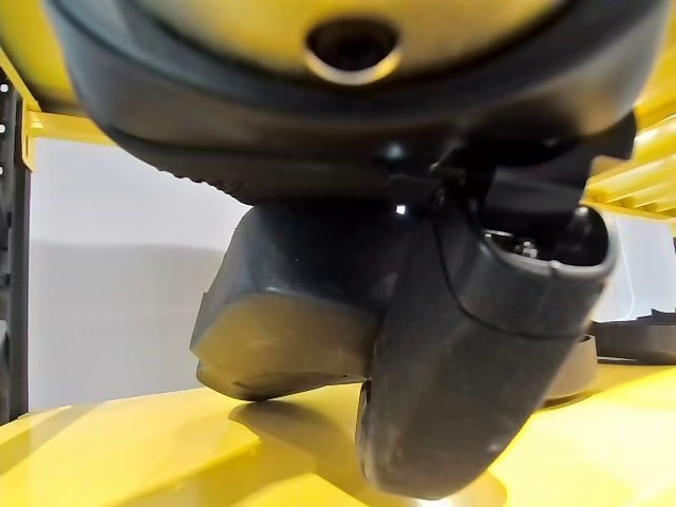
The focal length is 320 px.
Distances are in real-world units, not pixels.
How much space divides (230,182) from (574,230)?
2.72 inches

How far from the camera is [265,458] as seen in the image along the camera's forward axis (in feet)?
0.37

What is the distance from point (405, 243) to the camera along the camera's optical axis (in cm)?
7.8

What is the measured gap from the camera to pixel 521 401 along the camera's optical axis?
0.07 metres

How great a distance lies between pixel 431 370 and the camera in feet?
0.21

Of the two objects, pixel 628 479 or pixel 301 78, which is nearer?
pixel 301 78

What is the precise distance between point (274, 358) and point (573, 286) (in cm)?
7.7

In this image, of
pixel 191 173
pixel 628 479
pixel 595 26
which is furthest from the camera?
pixel 628 479

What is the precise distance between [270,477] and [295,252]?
0.07m

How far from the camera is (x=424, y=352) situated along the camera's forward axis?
65mm

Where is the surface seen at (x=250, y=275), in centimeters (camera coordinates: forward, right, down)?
(8.2, -2.6, 0.2)

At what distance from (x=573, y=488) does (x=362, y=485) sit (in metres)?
0.07

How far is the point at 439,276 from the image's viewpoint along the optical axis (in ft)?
0.20

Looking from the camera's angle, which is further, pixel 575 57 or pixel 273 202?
pixel 273 202

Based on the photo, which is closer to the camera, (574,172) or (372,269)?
(574,172)

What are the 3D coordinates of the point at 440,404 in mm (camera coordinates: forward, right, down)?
(66, 18, 28)

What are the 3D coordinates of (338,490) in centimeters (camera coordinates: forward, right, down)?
(9.5, -0.4, 6.5)

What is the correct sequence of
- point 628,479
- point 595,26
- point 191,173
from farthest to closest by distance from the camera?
point 628,479, point 191,173, point 595,26

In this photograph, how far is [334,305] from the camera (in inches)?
2.99

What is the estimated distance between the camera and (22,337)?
0.35 metres

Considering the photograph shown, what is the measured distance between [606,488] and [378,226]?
0.11m

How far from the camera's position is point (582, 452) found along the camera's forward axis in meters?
0.13
